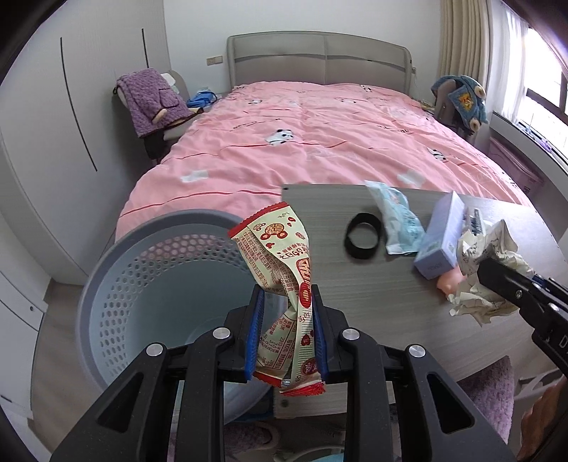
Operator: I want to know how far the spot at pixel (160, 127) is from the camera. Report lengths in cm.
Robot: ~106.3 cm
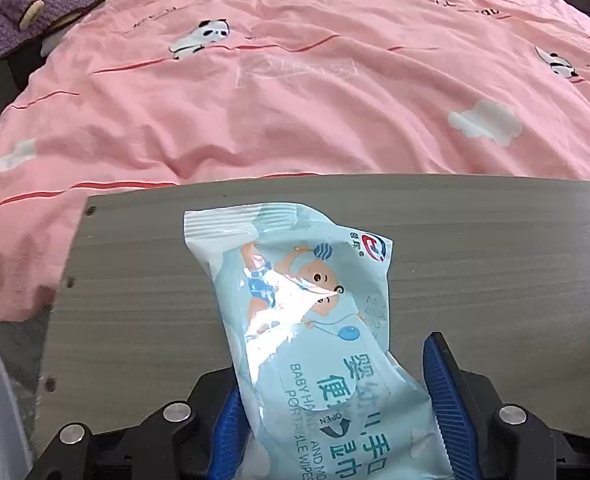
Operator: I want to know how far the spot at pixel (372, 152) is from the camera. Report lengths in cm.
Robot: ~33.2 cm
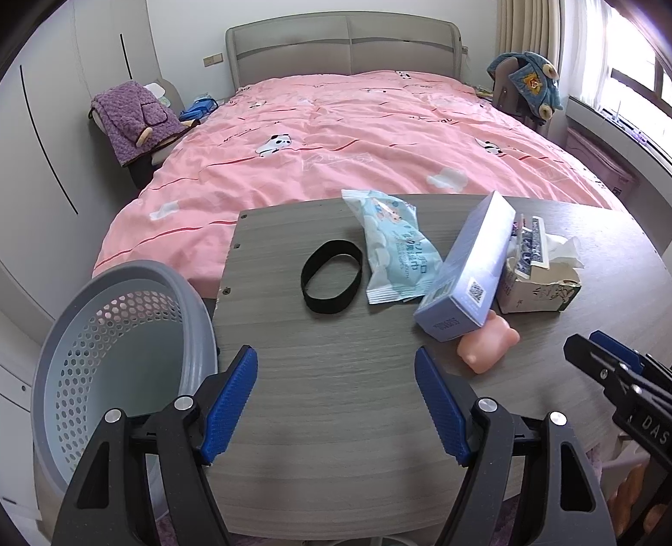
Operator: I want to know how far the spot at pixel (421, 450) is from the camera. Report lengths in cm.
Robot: ~13.0 cm
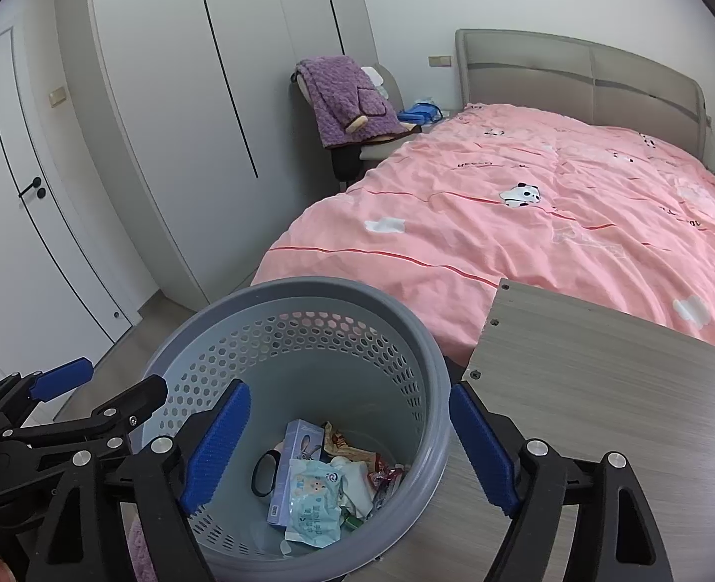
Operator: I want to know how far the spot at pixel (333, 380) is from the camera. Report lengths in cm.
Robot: ~35.3 cm
